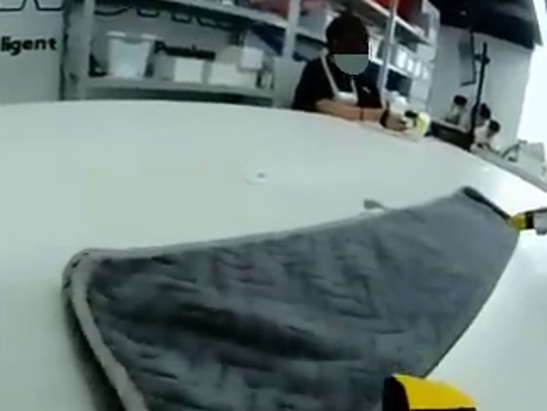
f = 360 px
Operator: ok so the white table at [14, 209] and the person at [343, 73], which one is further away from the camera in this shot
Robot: The person.
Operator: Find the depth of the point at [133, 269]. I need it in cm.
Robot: 20.7 centimeters.
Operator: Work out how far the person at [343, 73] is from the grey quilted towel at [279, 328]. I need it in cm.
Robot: 177.0 centimeters.
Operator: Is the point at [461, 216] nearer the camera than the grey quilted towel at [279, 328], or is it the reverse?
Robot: The grey quilted towel at [279, 328].
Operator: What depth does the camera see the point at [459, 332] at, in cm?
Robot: 24.7 centimeters.
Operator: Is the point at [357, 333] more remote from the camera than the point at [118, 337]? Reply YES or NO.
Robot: YES.
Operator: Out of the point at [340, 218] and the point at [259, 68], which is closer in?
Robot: The point at [340, 218].
